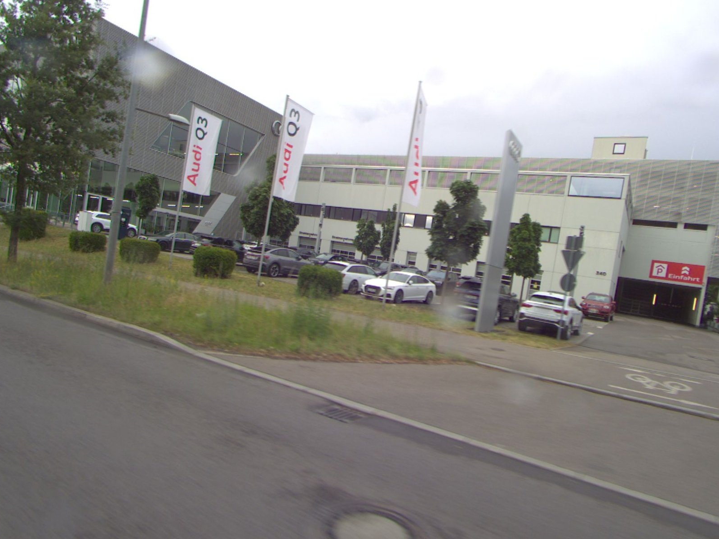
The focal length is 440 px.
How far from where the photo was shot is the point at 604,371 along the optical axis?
8572 millimetres

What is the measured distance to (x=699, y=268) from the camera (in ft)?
154

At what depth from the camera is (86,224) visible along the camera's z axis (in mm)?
30633

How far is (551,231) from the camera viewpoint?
42440 mm

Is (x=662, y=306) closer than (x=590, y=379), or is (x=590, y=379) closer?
(x=590, y=379)

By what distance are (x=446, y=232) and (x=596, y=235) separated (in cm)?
2651

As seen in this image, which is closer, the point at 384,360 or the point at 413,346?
the point at 384,360

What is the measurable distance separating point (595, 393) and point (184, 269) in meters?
20.5

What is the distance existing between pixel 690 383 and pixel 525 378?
3626mm

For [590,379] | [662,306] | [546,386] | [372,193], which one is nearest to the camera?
[546,386]

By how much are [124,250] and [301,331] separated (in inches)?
743

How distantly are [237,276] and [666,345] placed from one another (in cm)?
1984

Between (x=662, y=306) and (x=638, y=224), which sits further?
(x=662, y=306)

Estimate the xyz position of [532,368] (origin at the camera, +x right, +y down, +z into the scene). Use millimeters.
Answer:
(3200, 1759, 8013)

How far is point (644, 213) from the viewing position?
164ft

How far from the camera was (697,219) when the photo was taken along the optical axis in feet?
155

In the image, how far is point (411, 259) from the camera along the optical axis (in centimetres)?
5043

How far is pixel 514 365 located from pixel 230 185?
54.9 meters

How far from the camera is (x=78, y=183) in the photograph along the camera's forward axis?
1713 centimetres

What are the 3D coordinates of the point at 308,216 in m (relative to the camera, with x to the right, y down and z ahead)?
(-6.64, -6.68, 58.98)

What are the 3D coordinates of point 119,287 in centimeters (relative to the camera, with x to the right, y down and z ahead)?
(-564, 42, 1069)

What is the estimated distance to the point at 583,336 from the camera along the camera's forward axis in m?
18.0

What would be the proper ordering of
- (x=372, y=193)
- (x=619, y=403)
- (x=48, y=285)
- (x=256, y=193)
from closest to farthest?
(x=619, y=403) → (x=48, y=285) → (x=256, y=193) → (x=372, y=193)
